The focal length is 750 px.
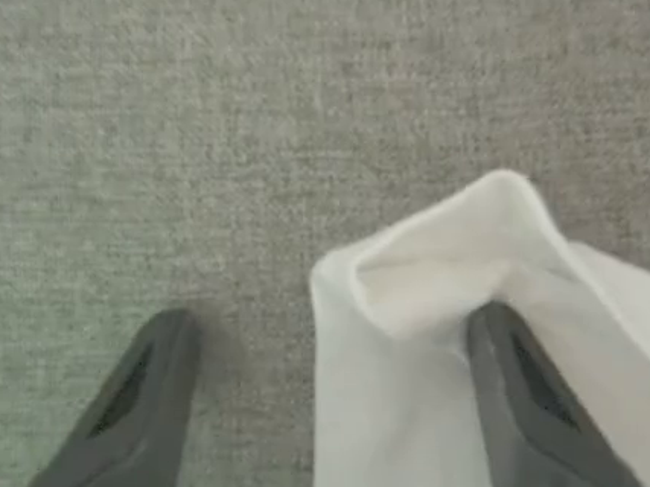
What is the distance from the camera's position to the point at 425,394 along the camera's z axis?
0.336 feet

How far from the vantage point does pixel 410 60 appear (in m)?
0.110

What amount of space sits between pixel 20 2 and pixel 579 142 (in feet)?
0.283

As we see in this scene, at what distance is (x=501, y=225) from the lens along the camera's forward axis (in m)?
0.103

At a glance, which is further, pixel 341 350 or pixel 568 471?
pixel 341 350

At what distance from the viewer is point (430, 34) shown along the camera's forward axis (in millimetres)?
110

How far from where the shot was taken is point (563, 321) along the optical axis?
0.334 feet

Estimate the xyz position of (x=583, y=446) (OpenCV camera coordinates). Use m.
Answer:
(0.027, 0.021, 0.078)

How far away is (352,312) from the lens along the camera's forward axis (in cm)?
10.4

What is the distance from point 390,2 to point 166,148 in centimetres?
4.0

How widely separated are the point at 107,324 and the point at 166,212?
1.8cm

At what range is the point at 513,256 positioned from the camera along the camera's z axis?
0.103 metres

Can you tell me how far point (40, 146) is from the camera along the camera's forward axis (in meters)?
0.111

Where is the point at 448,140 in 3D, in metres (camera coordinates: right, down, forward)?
(0.018, -0.015, 0.107)

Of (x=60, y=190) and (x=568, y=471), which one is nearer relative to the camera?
(x=568, y=471)

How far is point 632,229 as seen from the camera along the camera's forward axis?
10.4 cm

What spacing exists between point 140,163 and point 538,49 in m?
0.061

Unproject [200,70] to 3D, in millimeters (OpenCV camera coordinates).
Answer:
(-19, -26, 111)

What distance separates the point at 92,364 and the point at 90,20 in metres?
0.051

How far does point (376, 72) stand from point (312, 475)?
58 mm

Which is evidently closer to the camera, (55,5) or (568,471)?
(568,471)
